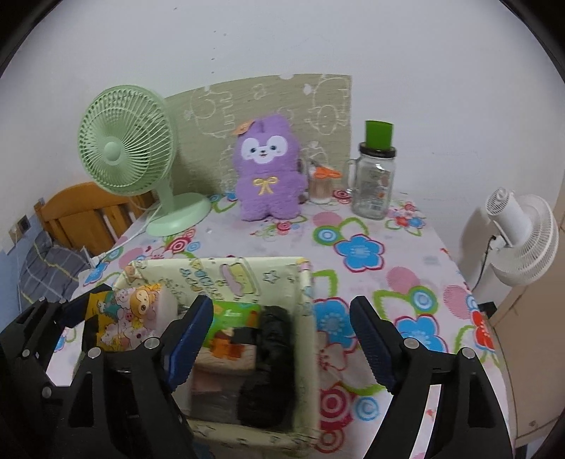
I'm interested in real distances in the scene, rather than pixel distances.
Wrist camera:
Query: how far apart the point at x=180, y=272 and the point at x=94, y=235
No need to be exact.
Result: 81 cm.
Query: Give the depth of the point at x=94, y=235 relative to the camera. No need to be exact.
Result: 65 cm.
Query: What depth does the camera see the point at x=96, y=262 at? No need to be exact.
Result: 35 cm.
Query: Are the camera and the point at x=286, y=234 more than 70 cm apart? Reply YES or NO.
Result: NO.
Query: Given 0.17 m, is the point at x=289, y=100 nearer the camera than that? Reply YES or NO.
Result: NO.
